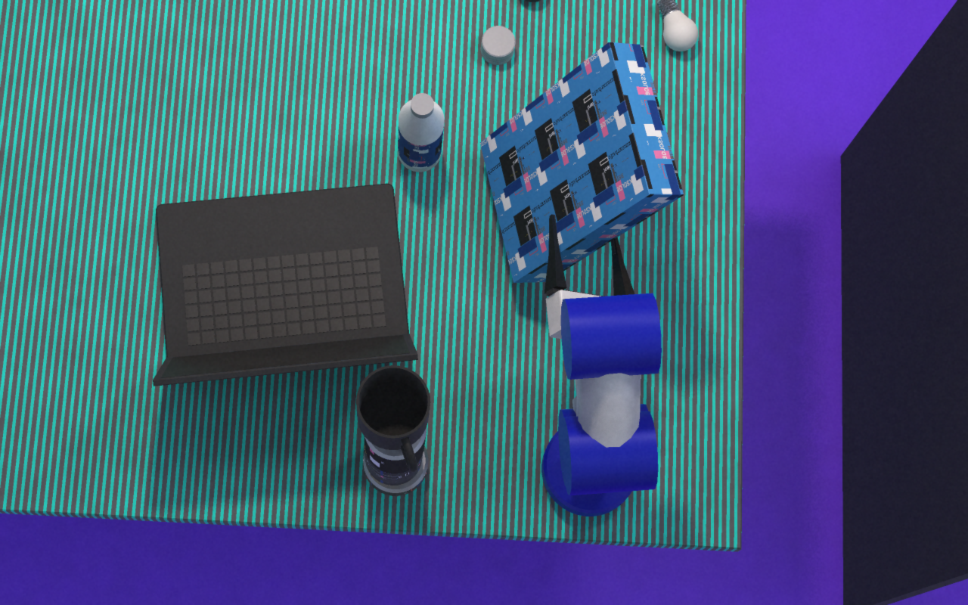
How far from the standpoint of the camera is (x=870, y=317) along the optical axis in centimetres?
300.4

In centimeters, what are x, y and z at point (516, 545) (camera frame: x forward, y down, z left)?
(307.1, 41.7, -5.5)

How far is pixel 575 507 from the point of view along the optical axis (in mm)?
2328

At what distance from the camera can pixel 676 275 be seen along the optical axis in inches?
96.48

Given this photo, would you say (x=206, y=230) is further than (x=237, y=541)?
No

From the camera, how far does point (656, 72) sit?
99.37 inches

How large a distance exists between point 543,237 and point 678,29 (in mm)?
394

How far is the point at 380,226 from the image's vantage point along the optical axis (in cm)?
243.2

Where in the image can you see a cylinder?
(497, 45)

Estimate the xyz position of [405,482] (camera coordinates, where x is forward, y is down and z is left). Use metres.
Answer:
(2.312, 0.232, 0.101)

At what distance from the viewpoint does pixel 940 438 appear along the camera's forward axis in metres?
2.578

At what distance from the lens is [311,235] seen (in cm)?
242.4

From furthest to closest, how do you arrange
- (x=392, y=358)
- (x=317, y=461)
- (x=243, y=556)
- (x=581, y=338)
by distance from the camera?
(x=243, y=556)
(x=317, y=461)
(x=392, y=358)
(x=581, y=338)

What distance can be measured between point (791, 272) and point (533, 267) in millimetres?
1010

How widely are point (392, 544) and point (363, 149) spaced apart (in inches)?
33.78

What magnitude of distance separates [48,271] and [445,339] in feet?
1.771

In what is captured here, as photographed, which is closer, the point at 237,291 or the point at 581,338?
the point at 581,338

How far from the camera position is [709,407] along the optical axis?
240.7 cm

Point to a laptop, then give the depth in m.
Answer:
[281, 284], 2.403 m
